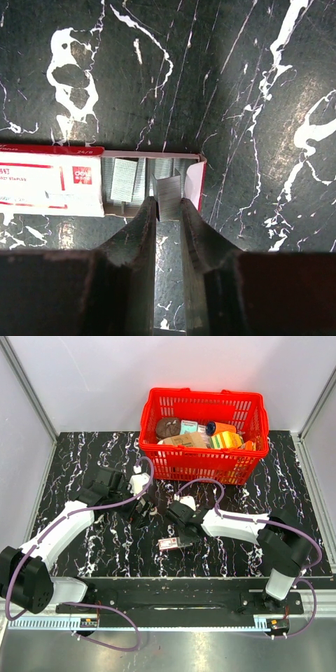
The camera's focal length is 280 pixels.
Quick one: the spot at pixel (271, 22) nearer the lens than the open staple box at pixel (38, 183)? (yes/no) yes
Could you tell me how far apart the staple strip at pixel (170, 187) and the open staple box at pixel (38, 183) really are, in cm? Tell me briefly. About 7.2 cm.
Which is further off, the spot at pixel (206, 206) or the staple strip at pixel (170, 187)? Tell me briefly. The spot at pixel (206, 206) is further away.
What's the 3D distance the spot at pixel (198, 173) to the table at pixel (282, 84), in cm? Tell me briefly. Close to 6.1 cm.
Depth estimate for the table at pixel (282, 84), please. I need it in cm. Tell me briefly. Somewhere near 13.4 cm.
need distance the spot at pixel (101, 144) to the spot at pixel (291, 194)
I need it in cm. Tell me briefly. It's about 11.4 cm.
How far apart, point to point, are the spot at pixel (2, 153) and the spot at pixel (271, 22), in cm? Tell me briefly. approx 14.6 cm
